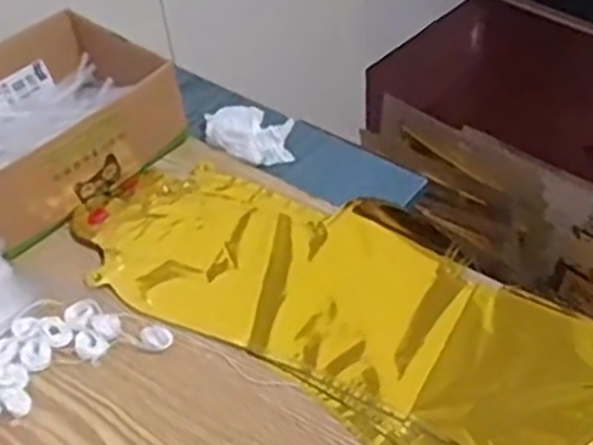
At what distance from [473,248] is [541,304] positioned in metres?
0.24

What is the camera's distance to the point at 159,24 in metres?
1.10

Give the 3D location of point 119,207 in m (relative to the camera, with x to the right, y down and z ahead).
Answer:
(-0.130, -0.009, 0.616)

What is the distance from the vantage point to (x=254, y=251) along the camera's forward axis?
0.58 m

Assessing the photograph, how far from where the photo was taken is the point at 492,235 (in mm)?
756

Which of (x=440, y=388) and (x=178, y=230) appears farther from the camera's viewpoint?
(x=178, y=230)

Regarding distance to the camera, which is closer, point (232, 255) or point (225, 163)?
point (232, 255)

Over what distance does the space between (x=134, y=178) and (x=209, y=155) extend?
0.06 metres

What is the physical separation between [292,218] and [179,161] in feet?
0.39

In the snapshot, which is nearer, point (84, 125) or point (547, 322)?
point (547, 322)

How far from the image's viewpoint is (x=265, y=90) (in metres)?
1.75

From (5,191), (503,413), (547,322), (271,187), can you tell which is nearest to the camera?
(503,413)

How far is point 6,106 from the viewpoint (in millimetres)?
675

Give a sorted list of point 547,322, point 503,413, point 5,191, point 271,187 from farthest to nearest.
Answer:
point 271,187
point 5,191
point 547,322
point 503,413

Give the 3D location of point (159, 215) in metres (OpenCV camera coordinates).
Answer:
(-0.100, -0.003, 0.607)

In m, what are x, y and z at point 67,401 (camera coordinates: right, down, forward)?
(-0.143, 0.114, 0.502)

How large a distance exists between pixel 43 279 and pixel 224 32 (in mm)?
1206

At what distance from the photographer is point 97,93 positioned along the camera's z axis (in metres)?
0.68

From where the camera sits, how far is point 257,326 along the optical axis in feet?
1.73

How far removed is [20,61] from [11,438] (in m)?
0.33

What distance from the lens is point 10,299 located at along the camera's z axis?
0.55 metres

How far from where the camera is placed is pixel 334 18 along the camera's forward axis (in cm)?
159.7

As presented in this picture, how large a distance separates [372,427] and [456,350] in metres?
0.08
